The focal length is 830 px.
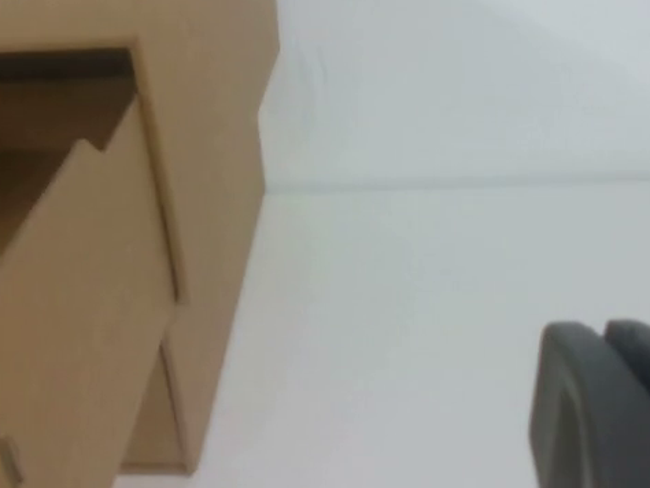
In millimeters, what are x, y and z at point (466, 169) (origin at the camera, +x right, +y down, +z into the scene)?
(133, -71, 788)

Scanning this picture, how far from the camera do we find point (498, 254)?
710 mm

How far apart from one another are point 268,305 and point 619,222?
1.027 feet

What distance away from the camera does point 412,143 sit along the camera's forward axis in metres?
0.773

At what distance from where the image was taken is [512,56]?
2.352ft

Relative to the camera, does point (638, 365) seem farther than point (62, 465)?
No

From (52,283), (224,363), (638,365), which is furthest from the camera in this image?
(224,363)

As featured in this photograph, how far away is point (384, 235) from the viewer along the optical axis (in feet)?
2.453

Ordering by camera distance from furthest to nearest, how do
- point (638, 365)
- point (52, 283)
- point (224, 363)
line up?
point (224, 363)
point (52, 283)
point (638, 365)

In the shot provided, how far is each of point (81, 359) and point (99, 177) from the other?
6.6 centimetres

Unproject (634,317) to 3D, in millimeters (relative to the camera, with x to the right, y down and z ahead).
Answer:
(226, 54, 629)

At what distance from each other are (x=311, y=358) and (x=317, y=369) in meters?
0.013

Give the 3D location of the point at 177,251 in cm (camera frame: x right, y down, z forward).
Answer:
(-7.0, 0.4, 39.2)

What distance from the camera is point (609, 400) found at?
8.4 cm

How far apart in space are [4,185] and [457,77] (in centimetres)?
39.9

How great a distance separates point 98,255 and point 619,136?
586 millimetres

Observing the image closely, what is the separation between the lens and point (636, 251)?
699 millimetres

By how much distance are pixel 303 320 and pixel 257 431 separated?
0.120m

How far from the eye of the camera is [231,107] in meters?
0.519

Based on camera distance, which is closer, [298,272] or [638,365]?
[638,365]

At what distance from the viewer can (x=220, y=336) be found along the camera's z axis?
0.577 m

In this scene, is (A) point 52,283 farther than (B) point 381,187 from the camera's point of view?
No

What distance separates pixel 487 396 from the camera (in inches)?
22.44
